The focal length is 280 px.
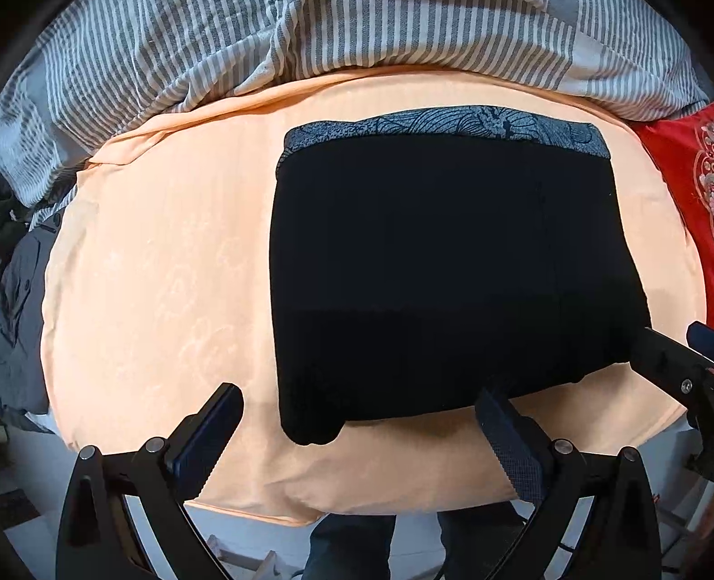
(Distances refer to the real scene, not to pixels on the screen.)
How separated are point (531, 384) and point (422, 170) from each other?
13.3 cm

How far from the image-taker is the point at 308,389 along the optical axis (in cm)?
13.3

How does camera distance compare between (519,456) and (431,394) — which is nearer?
(519,456)

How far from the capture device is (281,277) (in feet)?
0.483

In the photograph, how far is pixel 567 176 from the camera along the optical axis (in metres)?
0.136

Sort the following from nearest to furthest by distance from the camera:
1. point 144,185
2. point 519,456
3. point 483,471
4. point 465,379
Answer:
point 519,456
point 465,379
point 483,471
point 144,185

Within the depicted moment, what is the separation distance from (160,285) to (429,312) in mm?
247

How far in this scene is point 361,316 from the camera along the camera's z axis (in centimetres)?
13.3

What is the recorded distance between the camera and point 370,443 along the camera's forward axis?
0.191 m

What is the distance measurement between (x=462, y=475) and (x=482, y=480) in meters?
0.021

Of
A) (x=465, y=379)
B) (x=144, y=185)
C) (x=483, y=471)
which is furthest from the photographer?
(x=144, y=185)

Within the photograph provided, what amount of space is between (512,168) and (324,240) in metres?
0.123

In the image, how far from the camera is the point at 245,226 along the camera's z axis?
24.0cm

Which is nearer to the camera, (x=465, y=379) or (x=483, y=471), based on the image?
(x=465, y=379)

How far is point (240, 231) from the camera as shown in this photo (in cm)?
23.9

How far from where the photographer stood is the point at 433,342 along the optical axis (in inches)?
5.05

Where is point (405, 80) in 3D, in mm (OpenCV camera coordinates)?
(58, -249, 260)

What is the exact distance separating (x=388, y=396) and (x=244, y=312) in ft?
0.481

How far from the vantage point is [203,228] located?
0.783 ft

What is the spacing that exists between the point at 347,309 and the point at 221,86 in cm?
34.0

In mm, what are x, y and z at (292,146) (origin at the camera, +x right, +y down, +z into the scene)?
(-42, -95, 163)

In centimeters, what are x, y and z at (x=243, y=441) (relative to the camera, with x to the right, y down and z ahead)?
(-9.7, 12.9, 19.8)

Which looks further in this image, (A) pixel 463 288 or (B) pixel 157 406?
(B) pixel 157 406
